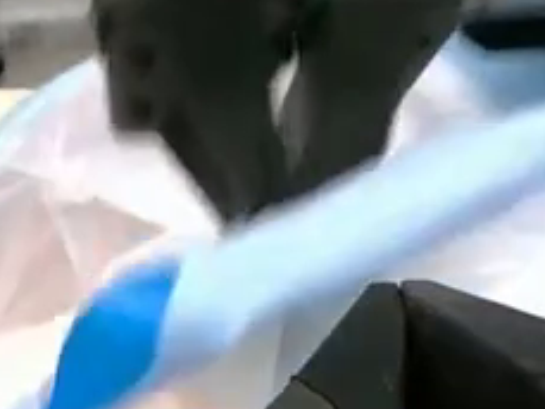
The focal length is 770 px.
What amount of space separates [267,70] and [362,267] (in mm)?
43

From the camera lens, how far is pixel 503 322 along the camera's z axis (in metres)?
0.086

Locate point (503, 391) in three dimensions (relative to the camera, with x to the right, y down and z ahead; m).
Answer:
(0.021, 0.017, 0.069)

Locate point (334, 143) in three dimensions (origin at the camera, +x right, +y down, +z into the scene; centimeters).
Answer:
(1.3, -1.3, 15.9)

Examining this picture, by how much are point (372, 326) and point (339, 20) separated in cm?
8.2

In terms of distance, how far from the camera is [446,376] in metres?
0.082

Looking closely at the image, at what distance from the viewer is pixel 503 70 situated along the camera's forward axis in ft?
0.661

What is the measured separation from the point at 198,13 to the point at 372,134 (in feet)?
0.142

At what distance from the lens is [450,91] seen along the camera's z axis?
0.203 meters

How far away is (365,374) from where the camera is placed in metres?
0.075

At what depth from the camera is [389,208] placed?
15.1cm

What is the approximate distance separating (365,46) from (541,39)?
0.065m

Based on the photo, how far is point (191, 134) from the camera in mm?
152

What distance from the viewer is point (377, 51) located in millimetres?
155

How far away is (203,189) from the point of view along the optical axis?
15.8 cm

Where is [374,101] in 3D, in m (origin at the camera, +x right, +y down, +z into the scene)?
(0.021, -0.021, 0.158)
